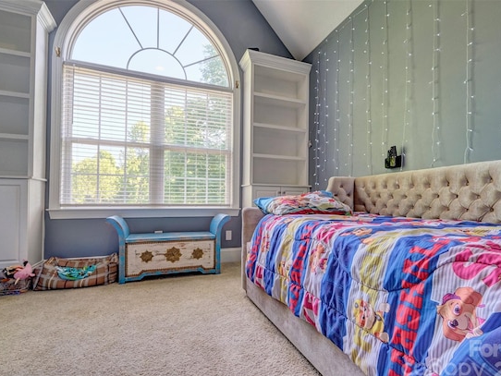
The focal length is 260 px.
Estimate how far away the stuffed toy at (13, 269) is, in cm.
206.3
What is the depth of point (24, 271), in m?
2.072
